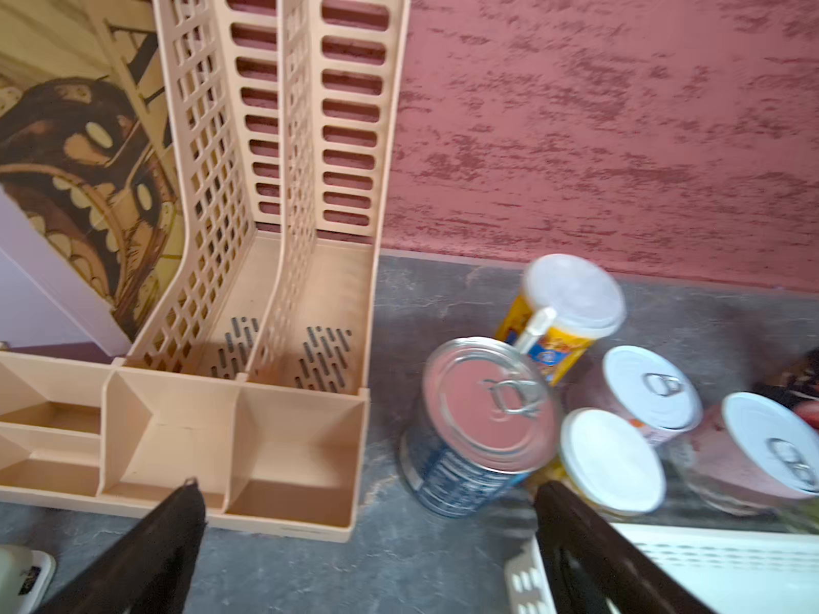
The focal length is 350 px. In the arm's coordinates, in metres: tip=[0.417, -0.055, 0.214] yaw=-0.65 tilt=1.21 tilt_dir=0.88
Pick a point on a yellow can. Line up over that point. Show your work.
Yellow can: pixel (565, 282)
Spot straight below the gripper: (338, 585)
Offset right in the picture ≈ 0.142 m
Offset up in the picture ≈ 0.144 m
Picture right, in the arm's axes = (cos(yaw), sin(yaw)) = (cos(-0.65), sin(-0.65)) = (0.796, -0.605)
Picture up, in the arm's axes = (-sin(yaw), cos(yaw)) = (0.605, 0.796)
Move = offset right · picture right + offset up · picture up = 0.142 · (0.796, -0.605) + 0.144 · (0.605, 0.796) = (0.200, 0.029) m
Goal = tip + move = (0.417, -0.055) + (0.200, 0.029) = (0.617, -0.026) m
Length of the move = √(0.200² + 0.029²) = 0.202 m
Already lined up (within 0.02 m)? 0.202 ≥ 0.02, so no
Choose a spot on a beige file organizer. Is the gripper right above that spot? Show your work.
Beige file organizer: pixel (234, 399)
Spot straight below the gripper: (338, 585)
Offset right in the picture ≈ -0.074 m
Offset up in the picture ≈ 0.077 m
Picture right, in the arm's axes = (cos(yaw), sin(yaw)) = (cos(-0.65), sin(-0.65)) = (0.796, -0.605)
Picture up, in the arm's axes = (-sin(yaw), cos(yaw)) = (0.605, 0.796)
Move = offset right · picture right + offset up · picture up = -0.074 · (0.796, -0.605) + 0.077 · (0.605, 0.796) = (-0.012, 0.106) m
Goal = tip + move = (0.417, -0.055) + (-0.012, 0.106) = (0.405, 0.051) m
Length of the move = √((-0.012)² + 0.106²) = 0.107 m
Lined up (within 0.02 m)? 0.107 ≥ 0.02, so no
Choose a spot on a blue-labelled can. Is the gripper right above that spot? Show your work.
Blue-labelled can: pixel (483, 431)
Spot straight below the gripper: (338, 585)
Offset right in the picture ≈ 0.077 m
Offset up in the picture ≈ 0.059 m
Picture right, in the arm's axes = (cos(yaw), sin(yaw)) = (cos(-0.65), sin(-0.65)) = (0.796, -0.605)
Picture up, in the arm's axes = (-sin(yaw), cos(yaw)) = (0.605, 0.796)
Move = offset right · picture right + offset up · picture up = 0.077 · (0.796, -0.605) + 0.059 · (0.605, 0.796) = (0.097, 0.000) m
Goal = tip + move = (0.417, -0.055) + (0.097, 0.000) = (0.514, -0.055) m
Length of the move = √(0.097² + 0.000²) = 0.097 m
Lined up (within 0.02 m)? 0.097 ≥ 0.02, so no
